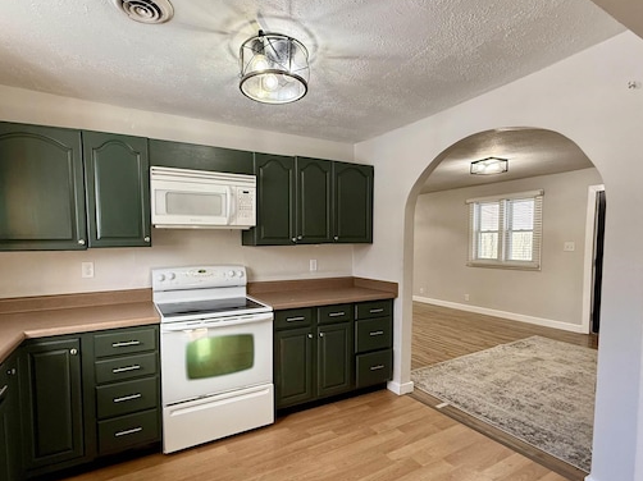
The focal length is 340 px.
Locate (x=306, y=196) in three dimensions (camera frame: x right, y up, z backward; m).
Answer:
(-0.14, 0.38, -3.06)

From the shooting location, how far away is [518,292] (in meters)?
5.92

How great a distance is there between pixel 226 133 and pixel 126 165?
3.18 ft

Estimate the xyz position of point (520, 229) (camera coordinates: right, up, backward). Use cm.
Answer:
(329, 15, -596)

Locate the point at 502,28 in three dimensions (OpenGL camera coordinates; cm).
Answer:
(86, 101, -177)

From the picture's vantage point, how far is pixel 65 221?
210 cm

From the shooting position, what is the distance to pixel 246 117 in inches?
111

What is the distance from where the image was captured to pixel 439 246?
23.8ft

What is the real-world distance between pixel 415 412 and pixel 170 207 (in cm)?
250

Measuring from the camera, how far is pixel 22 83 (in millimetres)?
2142

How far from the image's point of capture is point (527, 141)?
3.74 m

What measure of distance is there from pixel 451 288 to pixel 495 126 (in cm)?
511

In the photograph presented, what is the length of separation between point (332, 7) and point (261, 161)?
4.70 feet

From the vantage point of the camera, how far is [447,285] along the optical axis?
7.10 m

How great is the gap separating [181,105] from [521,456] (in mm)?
3411

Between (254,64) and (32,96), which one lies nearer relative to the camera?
(254,64)

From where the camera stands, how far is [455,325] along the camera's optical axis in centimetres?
559

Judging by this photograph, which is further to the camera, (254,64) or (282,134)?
(282,134)

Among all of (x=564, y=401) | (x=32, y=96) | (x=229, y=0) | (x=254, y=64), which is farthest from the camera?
(x=564, y=401)

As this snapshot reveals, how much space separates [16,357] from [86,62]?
65.3 inches

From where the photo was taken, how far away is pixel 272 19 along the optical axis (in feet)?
5.31

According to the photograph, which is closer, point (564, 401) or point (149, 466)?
point (149, 466)

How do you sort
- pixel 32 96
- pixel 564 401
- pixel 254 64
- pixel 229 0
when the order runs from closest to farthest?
pixel 229 0 < pixel 254 64 < pixel 32 96 < pixel 564 401
